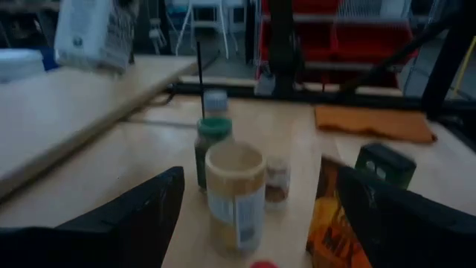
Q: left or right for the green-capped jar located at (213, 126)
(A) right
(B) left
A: B
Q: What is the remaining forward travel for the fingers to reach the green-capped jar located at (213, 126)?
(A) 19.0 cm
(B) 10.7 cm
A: A
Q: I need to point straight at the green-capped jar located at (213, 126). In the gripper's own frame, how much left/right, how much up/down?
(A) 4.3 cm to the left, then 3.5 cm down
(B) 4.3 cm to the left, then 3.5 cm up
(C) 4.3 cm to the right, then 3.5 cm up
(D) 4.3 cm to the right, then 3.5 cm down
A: A
